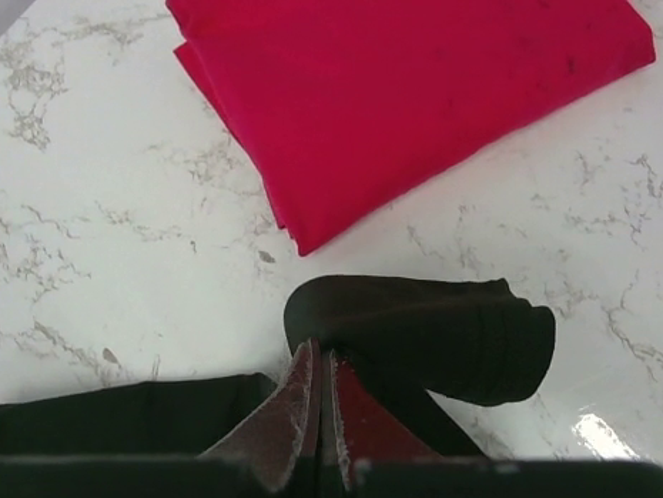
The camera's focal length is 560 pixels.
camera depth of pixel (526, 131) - 31.6 centimeters
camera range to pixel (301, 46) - 33.9 centimeters
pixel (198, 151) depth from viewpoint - 38.9 centimeters
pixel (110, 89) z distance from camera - 43.5 centimeters
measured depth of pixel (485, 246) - 30.6 centimeters
